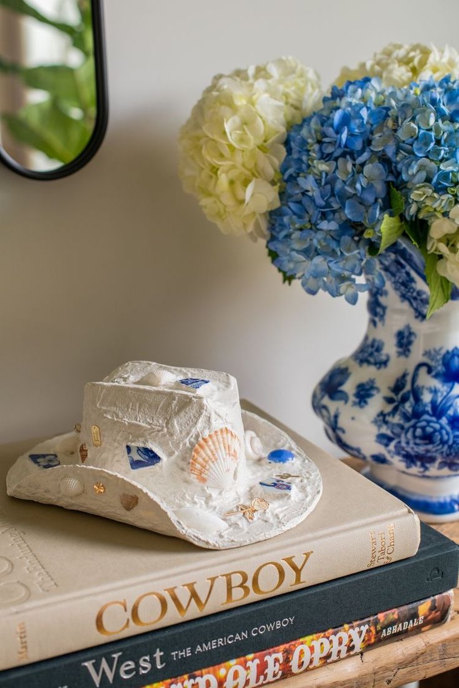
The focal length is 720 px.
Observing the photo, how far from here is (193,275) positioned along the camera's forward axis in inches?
31.4

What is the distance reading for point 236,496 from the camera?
1.79 feet

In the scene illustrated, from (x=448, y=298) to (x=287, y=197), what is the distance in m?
0.16

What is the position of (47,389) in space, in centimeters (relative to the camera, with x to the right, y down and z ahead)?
(-19, 5, 75)

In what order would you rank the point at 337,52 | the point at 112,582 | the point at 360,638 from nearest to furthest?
the point at 112,582
the point at 360,638
the point at 337,52

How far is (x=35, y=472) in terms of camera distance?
0.58 metres

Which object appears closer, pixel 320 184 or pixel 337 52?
pixel 320 184

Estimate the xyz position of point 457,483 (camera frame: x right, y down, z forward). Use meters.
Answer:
(0.23, 0.14, 0.72)

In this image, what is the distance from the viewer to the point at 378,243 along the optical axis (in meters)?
0.60

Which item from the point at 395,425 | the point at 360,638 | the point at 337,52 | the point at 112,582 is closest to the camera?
the point at 112,582

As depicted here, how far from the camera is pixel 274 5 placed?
776 mm

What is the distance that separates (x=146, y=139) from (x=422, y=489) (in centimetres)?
46

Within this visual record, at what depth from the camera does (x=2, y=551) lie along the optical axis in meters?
0.50

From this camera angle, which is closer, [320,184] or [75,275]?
[320,184]

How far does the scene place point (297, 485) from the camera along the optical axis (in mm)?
571

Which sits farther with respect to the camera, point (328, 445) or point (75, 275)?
point (328, 445)

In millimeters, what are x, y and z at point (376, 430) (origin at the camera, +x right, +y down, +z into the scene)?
(142, 84, 690)

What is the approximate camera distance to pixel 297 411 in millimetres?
898

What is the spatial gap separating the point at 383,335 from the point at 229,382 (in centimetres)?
22

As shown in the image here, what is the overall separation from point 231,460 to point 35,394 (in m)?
0.29

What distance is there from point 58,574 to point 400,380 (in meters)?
0.38

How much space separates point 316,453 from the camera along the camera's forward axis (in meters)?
0.66

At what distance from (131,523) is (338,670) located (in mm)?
190
